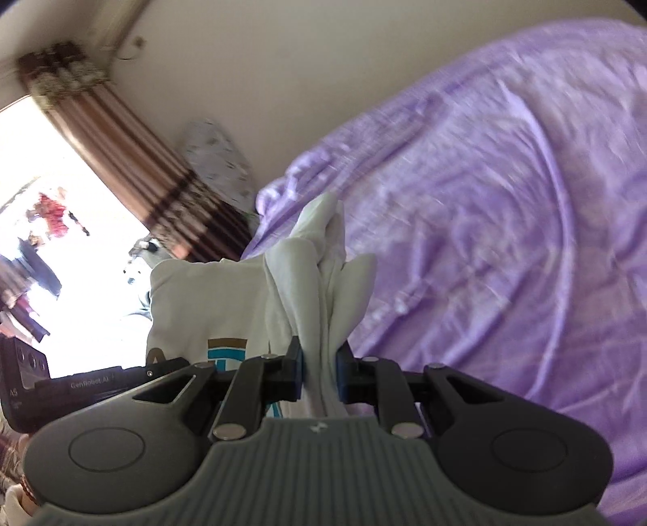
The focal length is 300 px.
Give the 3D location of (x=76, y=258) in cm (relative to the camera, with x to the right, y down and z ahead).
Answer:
(-215.8, -12.2, 204.8)

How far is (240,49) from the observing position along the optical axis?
1.457 metres

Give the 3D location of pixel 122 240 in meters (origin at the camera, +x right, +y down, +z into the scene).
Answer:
(-1.561, -0.246, 2.028)

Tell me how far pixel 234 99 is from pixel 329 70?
0.645m

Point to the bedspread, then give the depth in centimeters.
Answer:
(505,222), 34.7 centimeters

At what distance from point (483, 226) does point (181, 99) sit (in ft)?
6.898

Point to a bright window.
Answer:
(48, 226)

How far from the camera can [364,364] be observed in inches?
3.79

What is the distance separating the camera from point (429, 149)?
1.925 feet

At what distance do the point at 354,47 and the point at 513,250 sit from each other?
165.7 centimetres

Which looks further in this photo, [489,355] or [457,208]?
[457,208]

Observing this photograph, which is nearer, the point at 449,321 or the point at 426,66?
the point at 449,321

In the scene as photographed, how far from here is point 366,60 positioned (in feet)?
4.686

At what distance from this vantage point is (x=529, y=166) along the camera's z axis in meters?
0.358

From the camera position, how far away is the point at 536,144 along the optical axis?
36.4 centimetres

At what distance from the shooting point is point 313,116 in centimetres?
172.3

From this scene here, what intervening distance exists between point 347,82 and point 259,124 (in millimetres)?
639

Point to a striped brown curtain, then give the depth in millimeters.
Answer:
(121, 153), 1414 millimeters

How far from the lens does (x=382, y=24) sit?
125.6cm

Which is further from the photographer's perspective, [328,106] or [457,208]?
[328,106]
